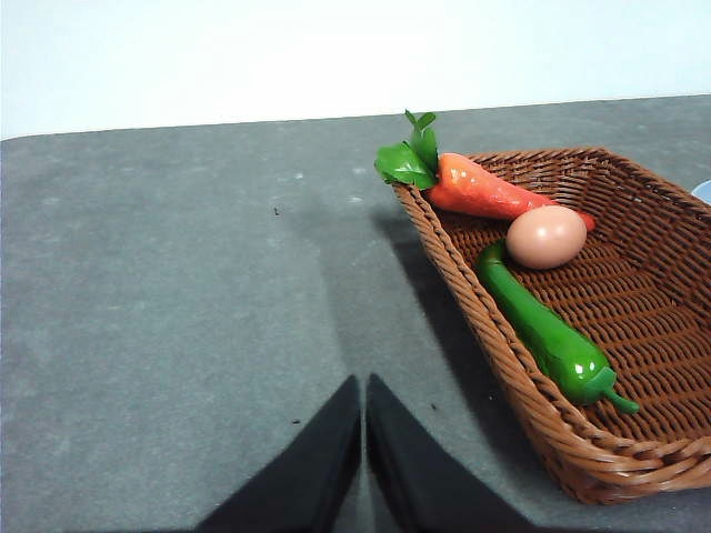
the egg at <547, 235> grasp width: 5cm
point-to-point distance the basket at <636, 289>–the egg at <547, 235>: 8cm
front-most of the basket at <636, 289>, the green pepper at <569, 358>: the green pepper
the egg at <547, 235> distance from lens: 35cm
